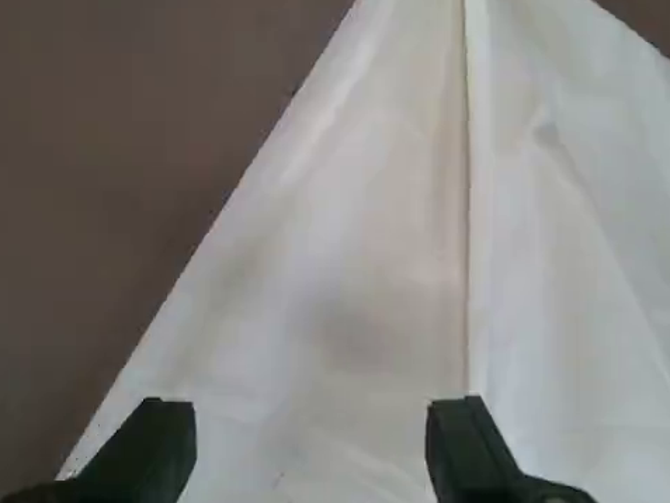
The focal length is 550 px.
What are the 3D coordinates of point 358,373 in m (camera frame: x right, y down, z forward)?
(0.017, 0.084, 0.380)

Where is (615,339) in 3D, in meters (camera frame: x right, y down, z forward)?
(0.202, 0.063, 0.385)

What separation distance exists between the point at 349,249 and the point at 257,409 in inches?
5.07

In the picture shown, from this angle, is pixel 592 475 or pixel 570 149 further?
pixel 592 475

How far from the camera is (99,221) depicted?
0.354 meters

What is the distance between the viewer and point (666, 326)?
1.265 feet

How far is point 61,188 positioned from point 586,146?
346 millimetres

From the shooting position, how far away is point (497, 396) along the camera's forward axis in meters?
0.387

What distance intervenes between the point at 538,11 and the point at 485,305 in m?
0.197

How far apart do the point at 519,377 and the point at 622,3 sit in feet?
0.860

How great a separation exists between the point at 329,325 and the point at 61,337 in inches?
7.03

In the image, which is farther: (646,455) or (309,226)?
(646,455)

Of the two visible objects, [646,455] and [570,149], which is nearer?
[570,149]

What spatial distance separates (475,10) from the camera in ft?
1.107

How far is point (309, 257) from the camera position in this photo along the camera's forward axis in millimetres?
364

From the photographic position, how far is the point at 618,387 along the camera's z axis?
392 millimetres

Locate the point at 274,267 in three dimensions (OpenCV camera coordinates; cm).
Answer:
(-4.0, 1.1, 36.4)

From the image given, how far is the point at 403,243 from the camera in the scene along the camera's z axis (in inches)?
14.37

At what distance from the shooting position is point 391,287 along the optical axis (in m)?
0.370

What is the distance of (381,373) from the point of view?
1.249 ft

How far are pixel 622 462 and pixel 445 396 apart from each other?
5.88 inches
